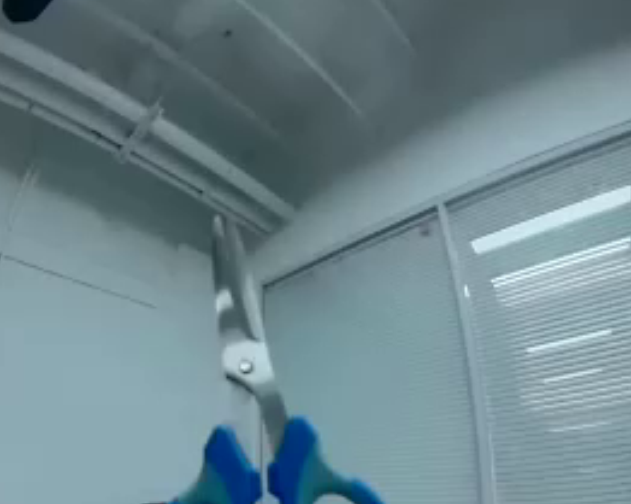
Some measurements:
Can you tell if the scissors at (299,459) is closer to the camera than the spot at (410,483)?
yes
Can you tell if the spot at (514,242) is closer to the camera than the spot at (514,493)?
no
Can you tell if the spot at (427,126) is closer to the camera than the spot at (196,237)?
yes
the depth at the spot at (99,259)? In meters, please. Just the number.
1.70
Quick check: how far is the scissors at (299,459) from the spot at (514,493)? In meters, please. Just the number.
1.28
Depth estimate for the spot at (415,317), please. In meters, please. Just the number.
1.50
